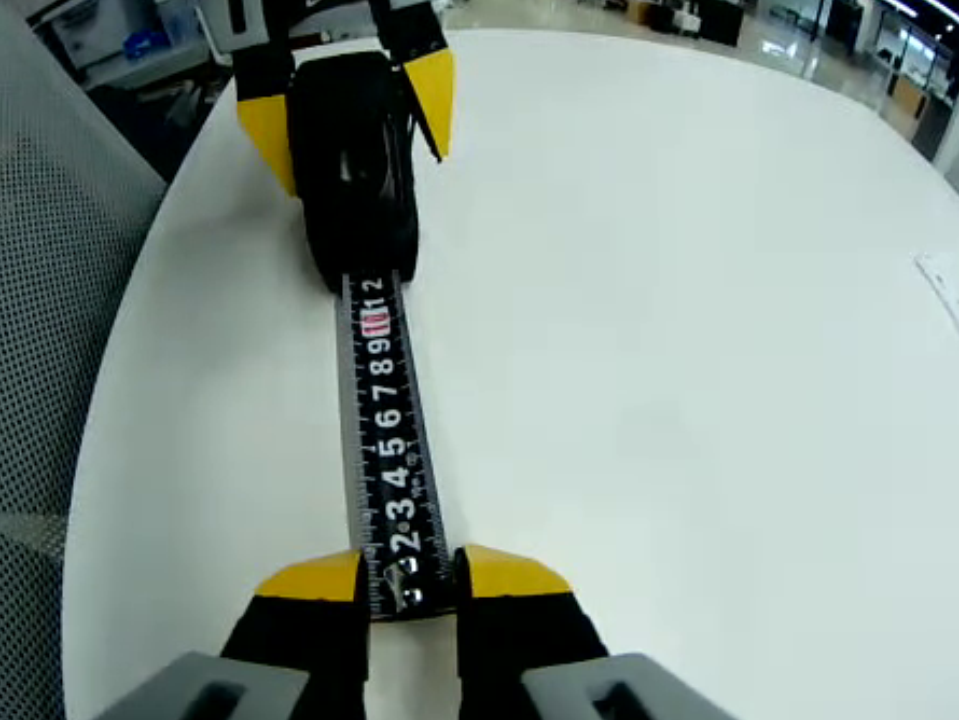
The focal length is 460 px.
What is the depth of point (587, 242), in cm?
20.6
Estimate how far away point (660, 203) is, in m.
0.227
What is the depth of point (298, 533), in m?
0.131
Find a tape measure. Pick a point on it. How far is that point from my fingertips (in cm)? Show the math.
Where the fingertips would meet: pixel (430, 544), depth ≈ 12.5 cm
Tape measure: pixel (397, 520), depth ≈ 12.3 cm
Forward = object depth − fingertip depth = 12.3 − 12.5 = -0.2 cm
Right of the fingertips ≈ -0.9 cm
Down from the fingertips ≈ -0.9 cm
Distance = √(forward² + right² + down²) = √((-0.2)² + (-0.9)² + (-0.9)²) = 1.3 cm
